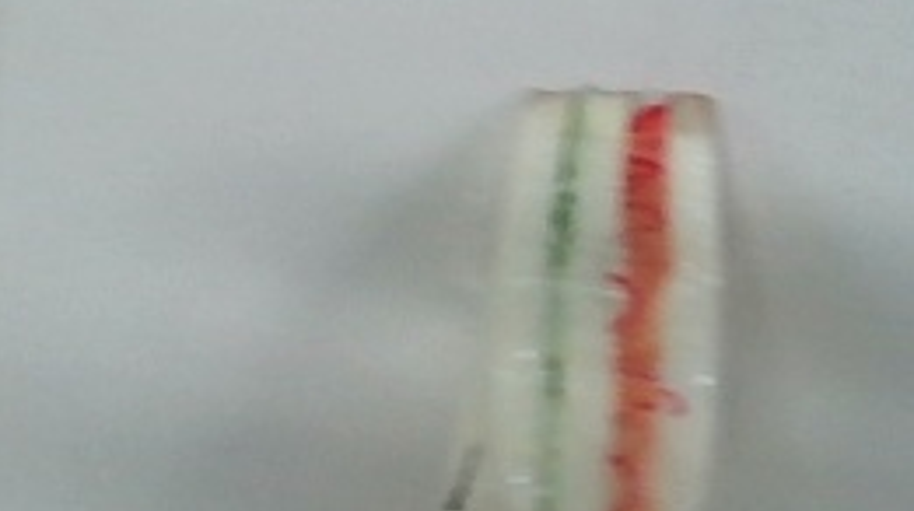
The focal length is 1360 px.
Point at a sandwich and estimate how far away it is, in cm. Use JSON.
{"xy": [597, 407], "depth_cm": 29.4}
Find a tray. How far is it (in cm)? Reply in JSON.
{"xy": [180, 61], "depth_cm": 35.5}
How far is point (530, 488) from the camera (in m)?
0.29
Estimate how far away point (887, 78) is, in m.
0.34
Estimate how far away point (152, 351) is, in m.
0.38
